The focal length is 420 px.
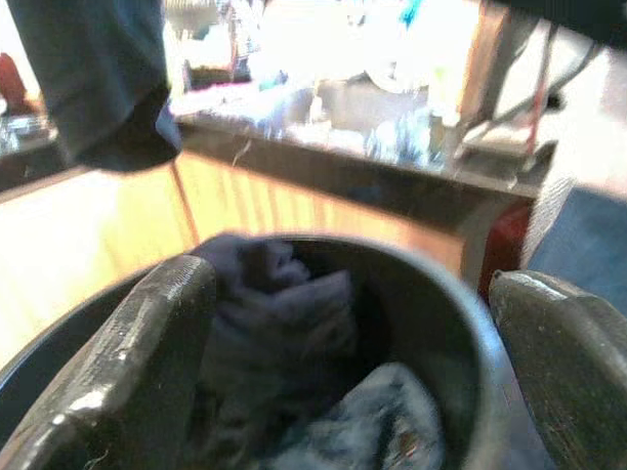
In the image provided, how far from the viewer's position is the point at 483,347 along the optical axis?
0.217 m

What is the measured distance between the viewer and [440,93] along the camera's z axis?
0.838 metres

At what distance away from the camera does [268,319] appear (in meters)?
0.294

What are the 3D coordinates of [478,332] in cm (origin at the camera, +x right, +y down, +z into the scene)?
(9.2, 5.4, 22.7)

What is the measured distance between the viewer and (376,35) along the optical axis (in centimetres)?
112.8

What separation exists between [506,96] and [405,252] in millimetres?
328

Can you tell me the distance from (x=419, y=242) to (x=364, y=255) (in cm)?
38.5

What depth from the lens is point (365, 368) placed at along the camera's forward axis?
351 millimetres

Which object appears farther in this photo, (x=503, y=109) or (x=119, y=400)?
(x=503, y=109)

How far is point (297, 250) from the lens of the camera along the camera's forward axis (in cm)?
37.7

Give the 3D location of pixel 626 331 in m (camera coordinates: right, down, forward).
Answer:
(0.049, 0.015, 0.064)

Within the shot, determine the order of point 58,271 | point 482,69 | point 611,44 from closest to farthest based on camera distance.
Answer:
point 611,44
point 482,69
point 58,271

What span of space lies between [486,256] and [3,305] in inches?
44.64

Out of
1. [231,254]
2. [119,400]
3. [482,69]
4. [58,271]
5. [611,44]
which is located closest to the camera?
[119,400]

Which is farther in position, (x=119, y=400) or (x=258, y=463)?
(x=258, y=463)

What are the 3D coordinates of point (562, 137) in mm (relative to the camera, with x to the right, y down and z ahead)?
(250, -98, 408)

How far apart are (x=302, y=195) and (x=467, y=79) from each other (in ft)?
1.414

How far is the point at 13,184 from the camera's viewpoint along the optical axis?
0.955 m

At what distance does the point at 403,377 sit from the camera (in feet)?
1.060

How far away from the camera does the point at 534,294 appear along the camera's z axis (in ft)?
0.263

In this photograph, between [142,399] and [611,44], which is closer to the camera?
[142,399]

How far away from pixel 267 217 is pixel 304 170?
0.195 meters

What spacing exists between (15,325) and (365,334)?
110.1cm
